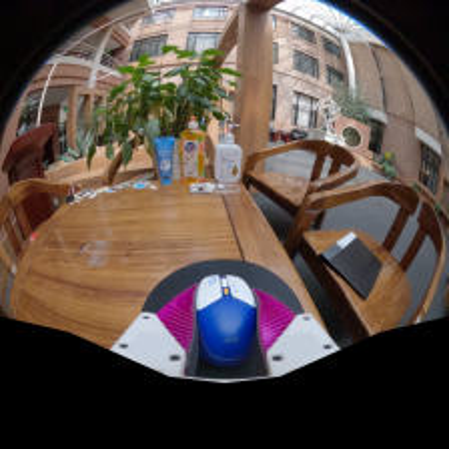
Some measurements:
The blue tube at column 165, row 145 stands 14.7 centimeters high.
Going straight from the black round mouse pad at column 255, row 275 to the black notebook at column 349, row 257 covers 47.2 centimeters.
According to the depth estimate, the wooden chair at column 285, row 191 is 96.9 centimeters from the camera.
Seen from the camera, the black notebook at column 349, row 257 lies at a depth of 50.1 centimeters.
